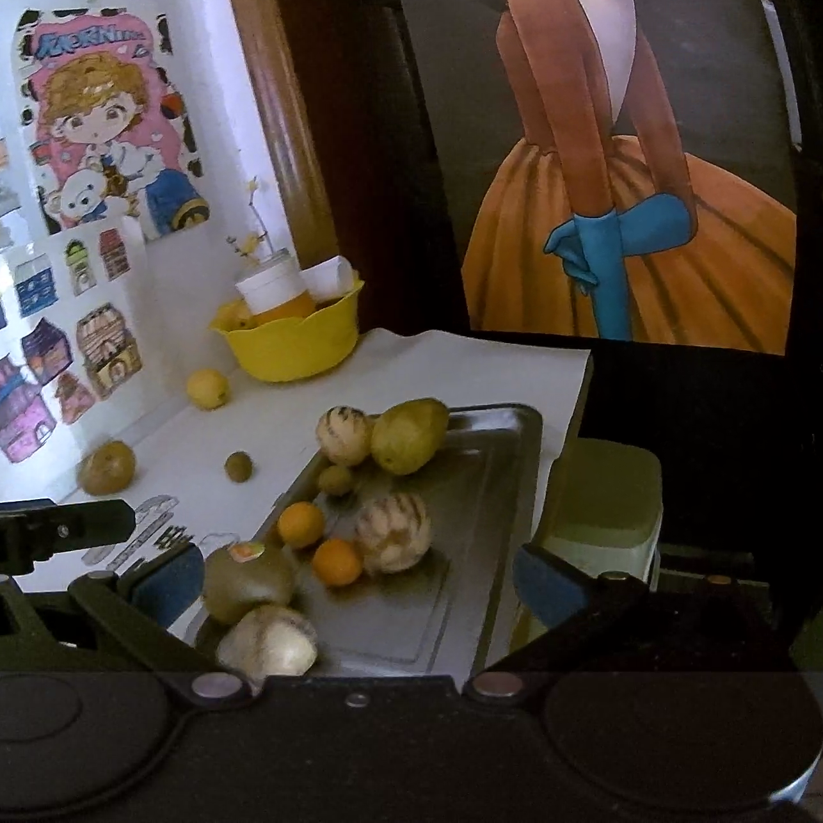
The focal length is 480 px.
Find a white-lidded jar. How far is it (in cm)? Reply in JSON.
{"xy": [276, 292], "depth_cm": 57.8}
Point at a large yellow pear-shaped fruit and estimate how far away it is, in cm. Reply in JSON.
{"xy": [407, 434], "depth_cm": 37.8}
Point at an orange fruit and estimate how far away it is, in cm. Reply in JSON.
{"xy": [336, 564], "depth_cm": 30.7}
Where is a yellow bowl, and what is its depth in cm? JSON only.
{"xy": [290, 347], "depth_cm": 57.3}
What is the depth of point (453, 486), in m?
0.373
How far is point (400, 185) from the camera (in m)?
0.773
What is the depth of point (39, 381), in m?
0.448
